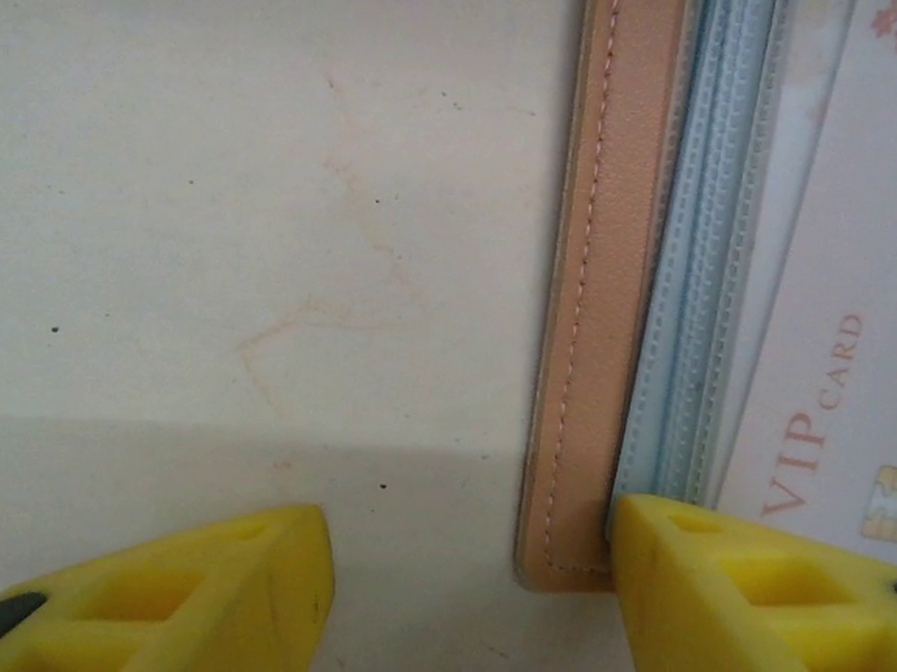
Prompt: To separate the blossom-print card marked VIP from the gripper, is it good advice to move the blossom-print card marked VIP toward the camera image's left?
Response: No

Prompt: Say the blossom-print card marked VIP is blown leftward. Does it drift toward the edge or the middle of the image?
Response: The middle

